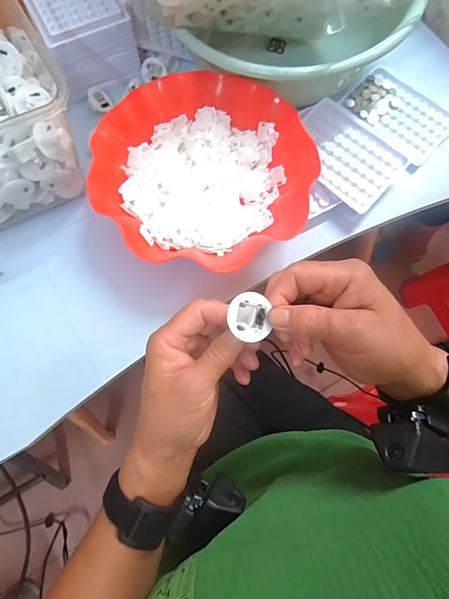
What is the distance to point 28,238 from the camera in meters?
0.39

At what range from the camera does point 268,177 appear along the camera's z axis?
40.2 cm

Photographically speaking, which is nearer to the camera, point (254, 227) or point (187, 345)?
point (187, 345)

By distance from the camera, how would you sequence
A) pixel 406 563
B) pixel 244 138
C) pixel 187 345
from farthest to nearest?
pixel 244 138 → pixel 187 345 → pixel 406 563

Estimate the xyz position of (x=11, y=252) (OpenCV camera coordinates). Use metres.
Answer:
(-0.237, -0.053, 0.391)

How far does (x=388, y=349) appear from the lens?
8.35 inches

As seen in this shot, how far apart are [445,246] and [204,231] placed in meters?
1.14

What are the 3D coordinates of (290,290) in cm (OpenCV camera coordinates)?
(4.5, -0.6, 24.0)

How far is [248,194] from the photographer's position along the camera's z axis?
40.4 centimetres

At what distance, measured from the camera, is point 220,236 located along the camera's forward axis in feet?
1.24

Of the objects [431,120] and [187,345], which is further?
[431,120]

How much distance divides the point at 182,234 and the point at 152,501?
0.791 ft

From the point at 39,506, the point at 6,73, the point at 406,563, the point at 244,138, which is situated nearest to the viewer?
the point at 406,563

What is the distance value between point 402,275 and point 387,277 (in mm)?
48

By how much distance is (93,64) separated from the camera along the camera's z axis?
41.7cm

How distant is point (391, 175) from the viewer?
1.312ft

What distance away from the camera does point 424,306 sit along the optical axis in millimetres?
1042

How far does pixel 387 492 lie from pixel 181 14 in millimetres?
450

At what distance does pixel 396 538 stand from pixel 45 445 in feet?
3.45

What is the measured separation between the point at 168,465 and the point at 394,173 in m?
0.38

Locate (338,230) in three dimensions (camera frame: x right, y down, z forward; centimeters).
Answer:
(13.3, -8.0, 40.7)

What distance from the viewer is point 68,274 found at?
381mm

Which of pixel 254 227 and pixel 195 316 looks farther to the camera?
pixel 254 227
